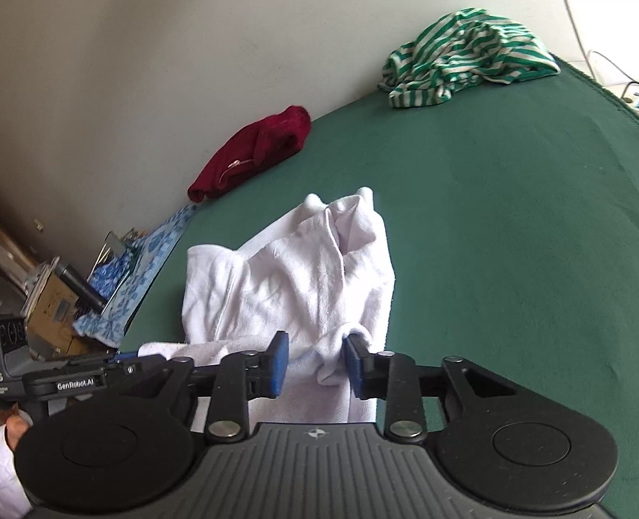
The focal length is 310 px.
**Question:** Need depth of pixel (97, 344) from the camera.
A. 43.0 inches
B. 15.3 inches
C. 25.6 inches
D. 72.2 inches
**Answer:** A. 43.0 inches

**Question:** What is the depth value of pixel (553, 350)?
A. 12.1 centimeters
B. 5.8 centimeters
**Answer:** A. 12.1 centimeters

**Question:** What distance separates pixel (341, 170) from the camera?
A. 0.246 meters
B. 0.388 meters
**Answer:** B. 0.388 meters

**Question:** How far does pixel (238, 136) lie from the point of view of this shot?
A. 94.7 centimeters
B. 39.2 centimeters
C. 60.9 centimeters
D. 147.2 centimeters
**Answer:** C. 60.9 centimeters

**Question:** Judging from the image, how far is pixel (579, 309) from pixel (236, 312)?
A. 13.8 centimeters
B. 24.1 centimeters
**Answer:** B. 24.1 centimeters

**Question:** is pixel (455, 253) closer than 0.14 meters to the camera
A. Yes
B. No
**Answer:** B. No

